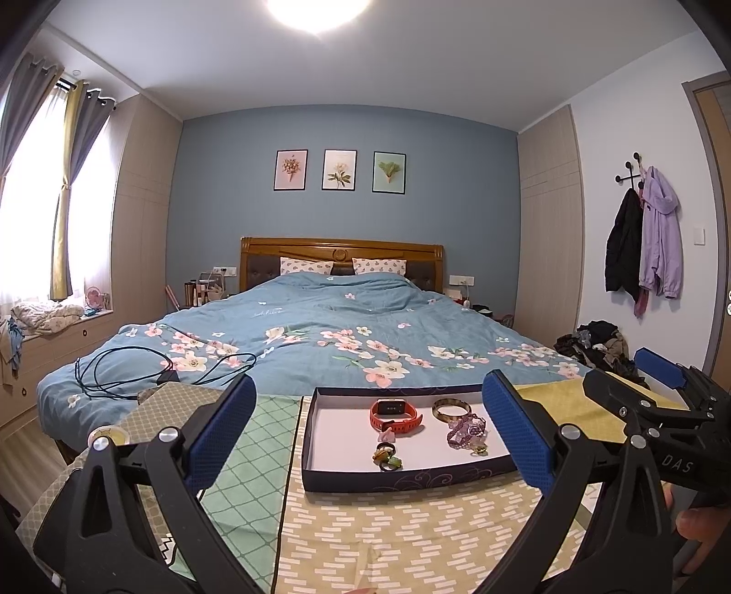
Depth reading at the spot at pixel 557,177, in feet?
6.2
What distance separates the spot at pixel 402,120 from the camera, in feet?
7.7
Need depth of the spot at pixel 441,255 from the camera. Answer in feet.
8.1
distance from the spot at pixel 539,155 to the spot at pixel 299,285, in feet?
8.2
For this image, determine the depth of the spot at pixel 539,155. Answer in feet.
6.9
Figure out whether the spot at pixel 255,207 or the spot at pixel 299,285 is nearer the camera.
spot at pixel 299,285
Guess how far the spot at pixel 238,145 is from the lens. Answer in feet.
7.5
